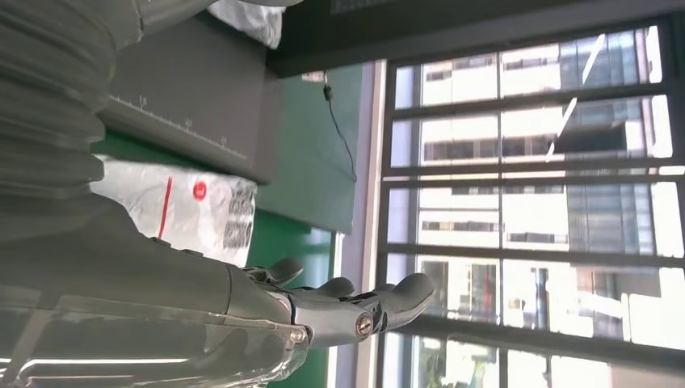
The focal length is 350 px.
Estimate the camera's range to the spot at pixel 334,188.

70 centimetres

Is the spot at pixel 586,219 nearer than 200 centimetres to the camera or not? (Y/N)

N

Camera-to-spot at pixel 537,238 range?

281 centimetres

